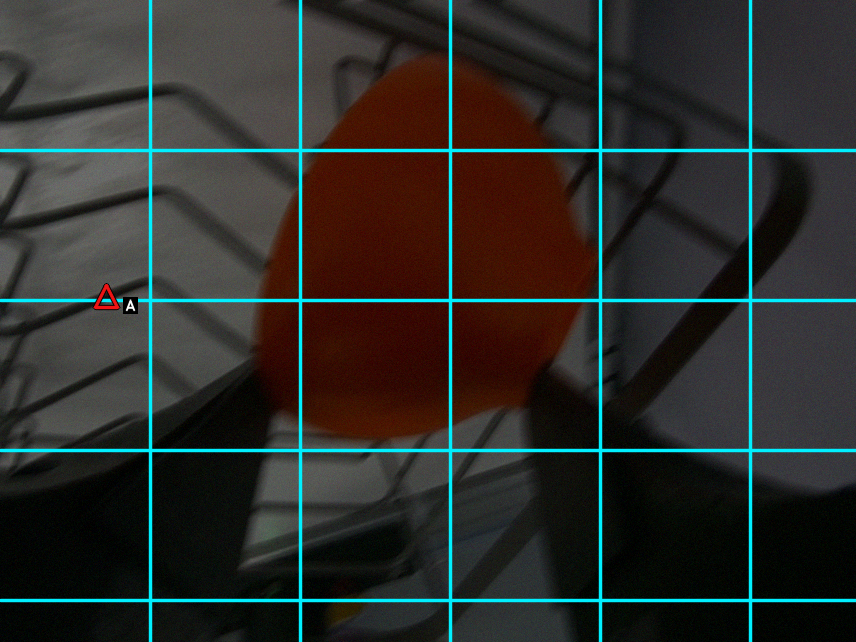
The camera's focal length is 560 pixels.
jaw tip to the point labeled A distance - 14.3 centimetres.
